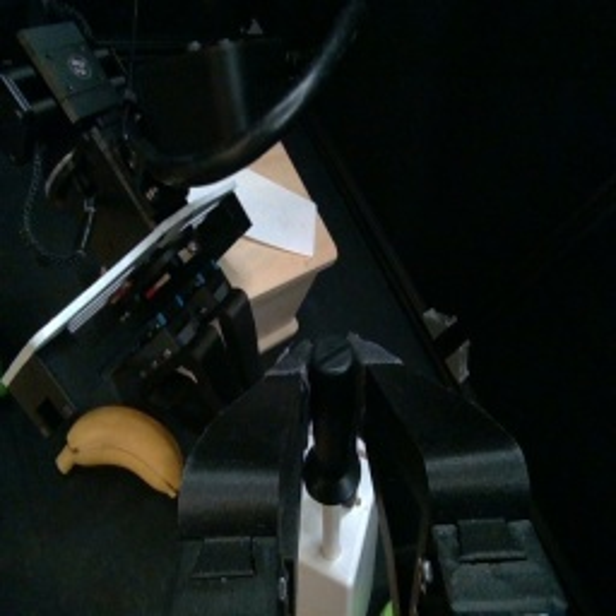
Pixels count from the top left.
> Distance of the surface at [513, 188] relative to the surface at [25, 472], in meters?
Somewhere around 0.431 m.
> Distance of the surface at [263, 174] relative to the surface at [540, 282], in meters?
Somewhere around 0.264 m.
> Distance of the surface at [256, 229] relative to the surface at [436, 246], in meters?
Somewhere around 0.224 m.
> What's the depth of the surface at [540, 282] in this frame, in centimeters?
Looks like 34.8 cm.
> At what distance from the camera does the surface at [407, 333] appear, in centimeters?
Approximately 45.6 cm.
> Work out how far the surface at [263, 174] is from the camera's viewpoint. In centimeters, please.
The camera is 32.9 cm from the surface at [263, 174].
